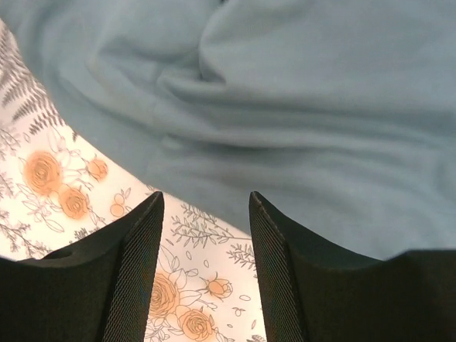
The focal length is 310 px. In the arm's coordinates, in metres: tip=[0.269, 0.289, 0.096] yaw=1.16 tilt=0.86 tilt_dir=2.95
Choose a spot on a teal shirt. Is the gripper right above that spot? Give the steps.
Teal shirt: at (300, 87)
Going straight down, the gripper lands at: (234, 180)
Offset right in the picture ≈ 0.046 m
Offset up in the picture ≈ 0.064 m
Picture right, in the arm's axes = (cos(yaw), sin(yaw)) = (cos(1.16), sin(1.16)) = (0.399, 0.917)
Picture up, in the arm's axes = (-sin(yaw), cos(yaw)) = (-0.917, 0.399)
Move = offset right × picture right + offset up × picture up = 0.046 × (0.399, 0.917) + 0.064 × (-0.917, 0.399) = (-0.040, 0.068) m
Target = tip + move = (0.269, 0.289) + (-0.040, 0.068) = (0.229, 0.357) m
Length of the move = √((-0.040)² + 0.068²) = 0.079 m
Lined up (within 0.02 m)? 0.079 ≥ 0.02, so no
